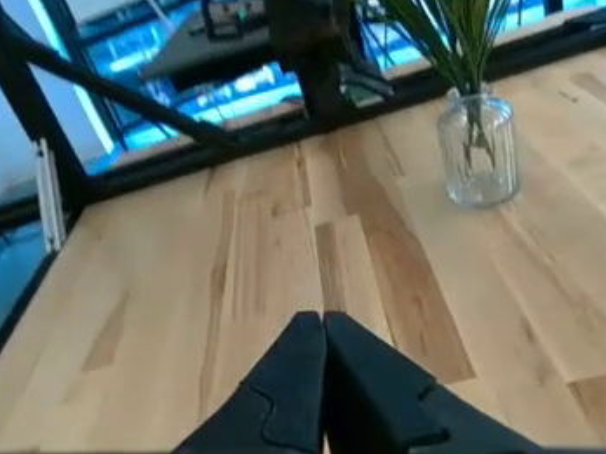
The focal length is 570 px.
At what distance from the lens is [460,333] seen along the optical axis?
382 millimetres

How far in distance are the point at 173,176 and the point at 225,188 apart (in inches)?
4.49

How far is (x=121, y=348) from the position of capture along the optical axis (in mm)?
474

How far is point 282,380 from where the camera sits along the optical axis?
0.247 ft

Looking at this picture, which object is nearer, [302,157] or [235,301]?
[235,301]

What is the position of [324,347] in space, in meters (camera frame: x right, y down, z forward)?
(0.003, 0.019, 0.087)

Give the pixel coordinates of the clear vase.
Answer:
(479, 146)

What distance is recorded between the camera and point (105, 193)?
0.781 meters

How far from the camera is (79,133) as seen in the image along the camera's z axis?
12.590ft

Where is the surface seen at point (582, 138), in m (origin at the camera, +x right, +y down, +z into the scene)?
(0.262, -0.083, 0.547)

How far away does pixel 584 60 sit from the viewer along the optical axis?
701 mm

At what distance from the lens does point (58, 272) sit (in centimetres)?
63.4

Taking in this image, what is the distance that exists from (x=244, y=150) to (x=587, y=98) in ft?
1.329

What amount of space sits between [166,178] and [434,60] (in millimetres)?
446

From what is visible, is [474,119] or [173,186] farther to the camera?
[173,186]

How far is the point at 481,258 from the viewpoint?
0.441m

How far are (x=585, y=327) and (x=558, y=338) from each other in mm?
18

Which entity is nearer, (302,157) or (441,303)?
(441,303)
